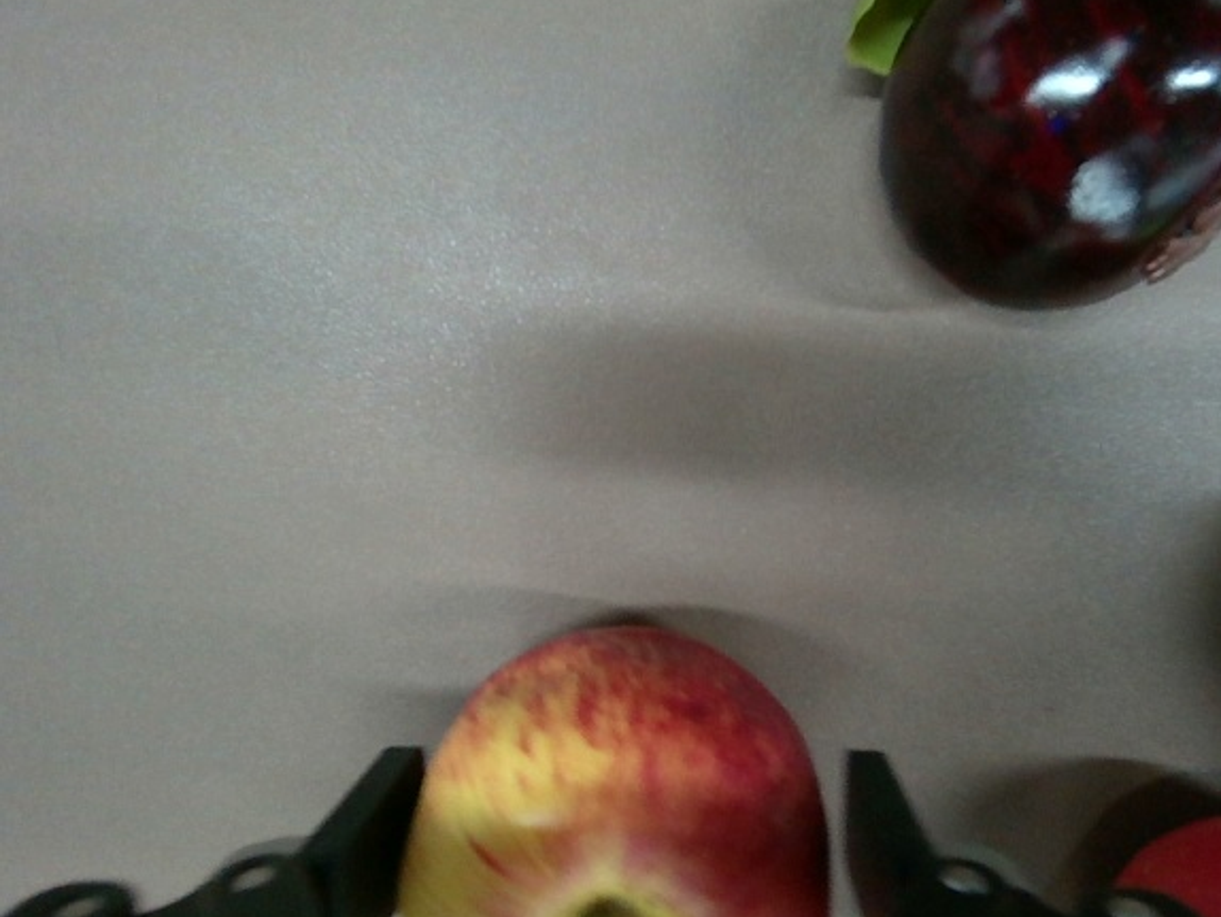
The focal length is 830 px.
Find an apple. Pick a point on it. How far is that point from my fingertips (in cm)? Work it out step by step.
Where the fingertips would meet: at (635, 806), depth ~ 16.4 cm
Apple: at (617, 794), depth ~ 11.8 cm
Forward = object depth - fingertip depth = 11.8 - 16.4 = -4.6 cm
Right of the fingertips ~ 0.0 cm
Down from the fingertips ~ -1.9 cm
Distance = sqrt(forward**2 + right**2 + down**2) = sqrt((-4.6)**2 + 0.0**2 + (-1.9)**2) = 5.0 cm
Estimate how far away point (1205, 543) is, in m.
0.173
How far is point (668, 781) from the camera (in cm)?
12.0
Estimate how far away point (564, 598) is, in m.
0.179
